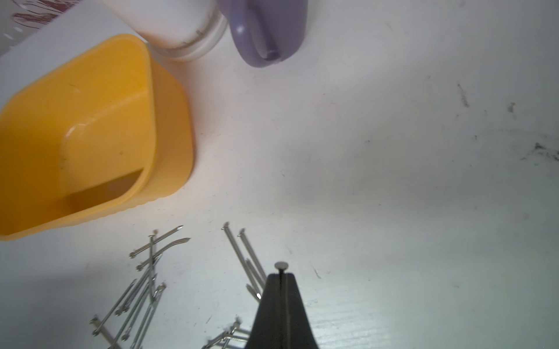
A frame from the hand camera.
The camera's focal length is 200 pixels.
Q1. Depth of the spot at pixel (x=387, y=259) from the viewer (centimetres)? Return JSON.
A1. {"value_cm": 16.9}

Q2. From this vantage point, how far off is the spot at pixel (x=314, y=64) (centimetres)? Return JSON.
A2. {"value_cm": 21.3}

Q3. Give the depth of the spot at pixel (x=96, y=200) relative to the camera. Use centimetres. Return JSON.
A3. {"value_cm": 26.5}

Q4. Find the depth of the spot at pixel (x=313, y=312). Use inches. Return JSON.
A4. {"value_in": 7.0}

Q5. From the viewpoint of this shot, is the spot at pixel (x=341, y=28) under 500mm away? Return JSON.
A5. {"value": true}

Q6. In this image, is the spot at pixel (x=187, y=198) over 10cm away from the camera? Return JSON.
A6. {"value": true}

